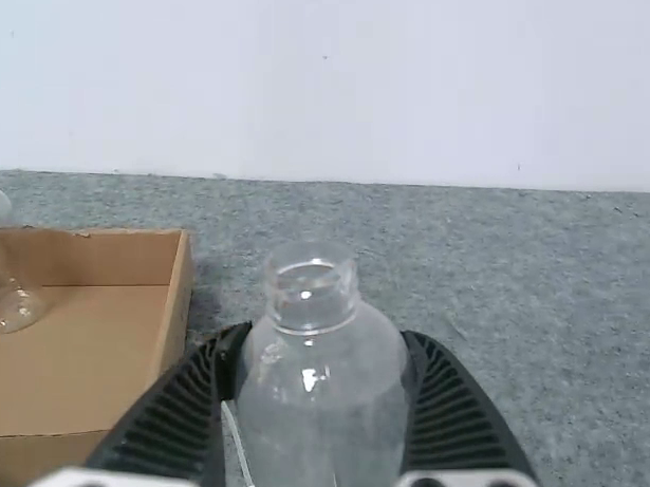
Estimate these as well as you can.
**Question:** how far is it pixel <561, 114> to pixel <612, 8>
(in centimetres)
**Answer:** That's roughly 8.9 centimetres.

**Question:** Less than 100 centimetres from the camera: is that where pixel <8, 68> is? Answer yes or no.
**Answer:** yes

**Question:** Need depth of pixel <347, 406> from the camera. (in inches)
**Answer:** The depth is 4.1 inches.

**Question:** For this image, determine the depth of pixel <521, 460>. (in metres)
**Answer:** The camera is 0.080 metres from pixel <521, 460>.

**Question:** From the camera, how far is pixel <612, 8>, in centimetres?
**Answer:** I'd estimate 38.0 centimetres.

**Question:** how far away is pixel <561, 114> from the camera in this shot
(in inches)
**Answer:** It's about 17.0 inches away.

